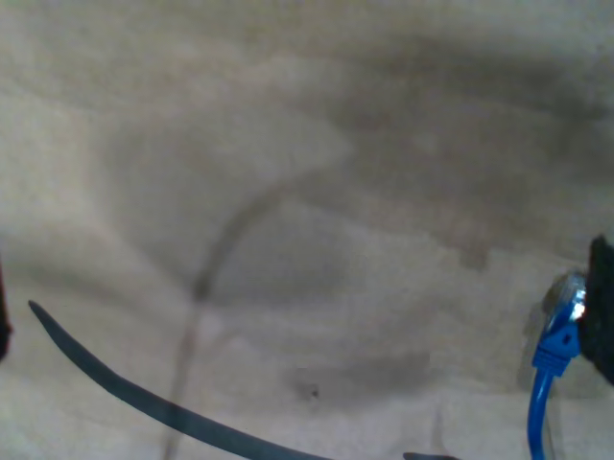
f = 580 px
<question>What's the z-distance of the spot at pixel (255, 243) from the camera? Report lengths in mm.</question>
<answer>242 millimeters</answer>
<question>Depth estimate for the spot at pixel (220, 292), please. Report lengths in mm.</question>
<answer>267 millimeters</answer>
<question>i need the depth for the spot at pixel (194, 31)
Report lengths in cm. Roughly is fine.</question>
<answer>19 centimeters</answer>
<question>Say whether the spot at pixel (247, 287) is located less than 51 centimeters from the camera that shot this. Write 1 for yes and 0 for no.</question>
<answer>1</answer>
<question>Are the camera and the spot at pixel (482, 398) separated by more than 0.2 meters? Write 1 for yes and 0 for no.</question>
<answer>1</answer>
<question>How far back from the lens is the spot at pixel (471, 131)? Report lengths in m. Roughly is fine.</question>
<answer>0.18 meters</answer>
